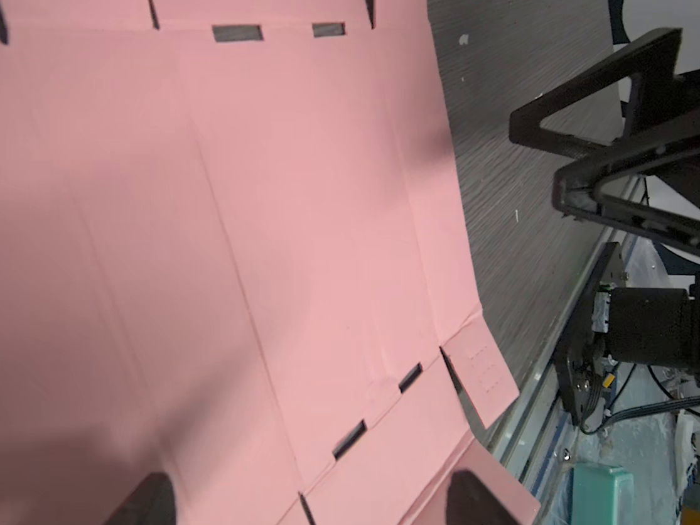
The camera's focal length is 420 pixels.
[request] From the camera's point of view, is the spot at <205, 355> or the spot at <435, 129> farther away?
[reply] spot at <435, 129>
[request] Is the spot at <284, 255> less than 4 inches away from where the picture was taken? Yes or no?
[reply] No.
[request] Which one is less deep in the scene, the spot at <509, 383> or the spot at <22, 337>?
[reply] spot at <22, 337>
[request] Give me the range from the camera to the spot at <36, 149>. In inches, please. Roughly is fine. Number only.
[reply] 4
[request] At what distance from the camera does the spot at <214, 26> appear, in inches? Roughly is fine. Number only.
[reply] 5
